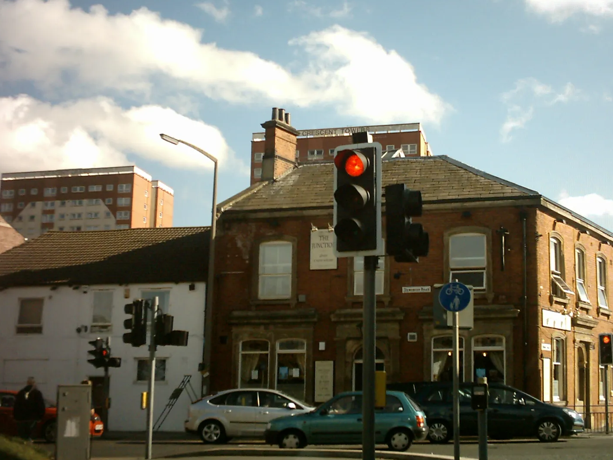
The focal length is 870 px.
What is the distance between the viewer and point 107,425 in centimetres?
3195

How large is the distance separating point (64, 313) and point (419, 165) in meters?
15.0

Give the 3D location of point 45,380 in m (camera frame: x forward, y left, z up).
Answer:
(33.96, 10.18, -5.85)

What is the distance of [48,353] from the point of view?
34168mm

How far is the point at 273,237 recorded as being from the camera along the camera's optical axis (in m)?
31.9

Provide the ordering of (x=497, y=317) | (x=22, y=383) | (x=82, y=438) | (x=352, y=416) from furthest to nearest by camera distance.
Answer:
(x=22, y=383) > (x=497, y=317) > (x=352, y=416) > (x=82, y=438)

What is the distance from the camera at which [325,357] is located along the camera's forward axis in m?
30.7

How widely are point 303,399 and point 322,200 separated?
23.8ft

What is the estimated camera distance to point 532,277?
2890 centimetres

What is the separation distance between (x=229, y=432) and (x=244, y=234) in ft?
33.7

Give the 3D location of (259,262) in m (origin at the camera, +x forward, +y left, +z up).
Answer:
(32.06, 1.75, -1.22)

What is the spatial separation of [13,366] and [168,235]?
8205 millimetres

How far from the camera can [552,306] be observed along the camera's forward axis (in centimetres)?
3001

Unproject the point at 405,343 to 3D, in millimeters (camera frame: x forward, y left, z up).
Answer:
(29754, -3408, -3883)

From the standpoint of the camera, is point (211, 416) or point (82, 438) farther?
point (211, 416)

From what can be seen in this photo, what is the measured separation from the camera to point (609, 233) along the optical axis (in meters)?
36.1

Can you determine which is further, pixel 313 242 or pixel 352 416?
pixel 313 242

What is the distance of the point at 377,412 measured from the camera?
68.9 feet

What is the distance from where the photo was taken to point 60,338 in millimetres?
34095

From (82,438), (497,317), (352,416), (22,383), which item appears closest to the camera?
(82,438)

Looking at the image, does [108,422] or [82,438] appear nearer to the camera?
[82,438]

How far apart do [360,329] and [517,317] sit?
5.42 meters

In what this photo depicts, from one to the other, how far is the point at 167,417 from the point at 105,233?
10.5 metres
